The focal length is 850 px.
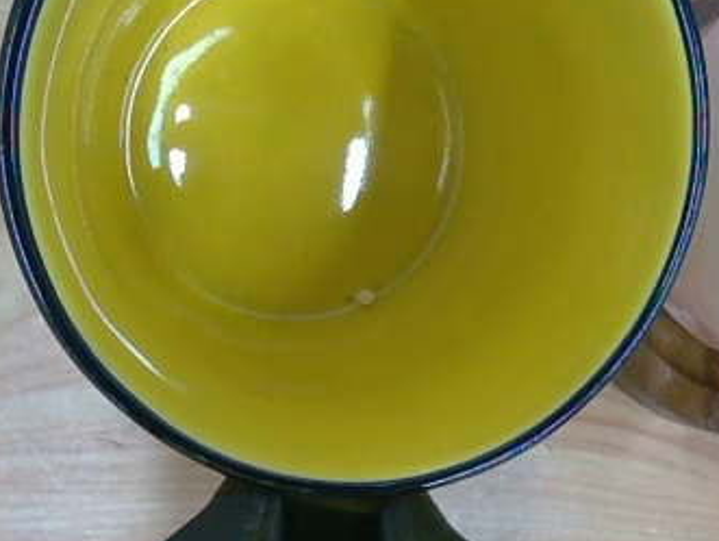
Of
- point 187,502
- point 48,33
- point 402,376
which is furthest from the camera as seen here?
point 187,502

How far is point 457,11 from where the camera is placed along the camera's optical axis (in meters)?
0.134

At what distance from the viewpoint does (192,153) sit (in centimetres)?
13.8

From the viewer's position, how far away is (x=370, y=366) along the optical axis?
0.423ft

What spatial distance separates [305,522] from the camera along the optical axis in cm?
11.4

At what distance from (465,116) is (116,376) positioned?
7.5 cm

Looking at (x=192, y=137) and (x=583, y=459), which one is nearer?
(x=192, y=137)

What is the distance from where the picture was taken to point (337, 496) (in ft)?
0.343

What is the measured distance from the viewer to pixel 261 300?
142 millimetres

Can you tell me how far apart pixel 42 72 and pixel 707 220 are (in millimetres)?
120

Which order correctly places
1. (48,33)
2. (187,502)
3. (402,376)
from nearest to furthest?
(48,33) → (402,376) → (187,502)

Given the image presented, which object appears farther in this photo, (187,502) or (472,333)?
(187,502)

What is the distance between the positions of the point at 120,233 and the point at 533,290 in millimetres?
61

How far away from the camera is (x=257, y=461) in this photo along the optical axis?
10.3 cm

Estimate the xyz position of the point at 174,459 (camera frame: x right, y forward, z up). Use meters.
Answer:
(-0.043, 0.193, -0.044)

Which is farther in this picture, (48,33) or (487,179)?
(487,179)

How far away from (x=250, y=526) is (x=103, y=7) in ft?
0.224

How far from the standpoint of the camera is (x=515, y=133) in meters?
0.136

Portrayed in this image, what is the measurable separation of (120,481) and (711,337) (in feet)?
0.454

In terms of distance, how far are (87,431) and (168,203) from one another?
0.076 metres

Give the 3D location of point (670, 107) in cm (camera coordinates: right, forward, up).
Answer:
(4.0, 11.2, 2.1)

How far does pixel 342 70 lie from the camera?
14.0 cm

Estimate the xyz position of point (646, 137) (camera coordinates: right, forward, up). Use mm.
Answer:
(38, 115, 17)
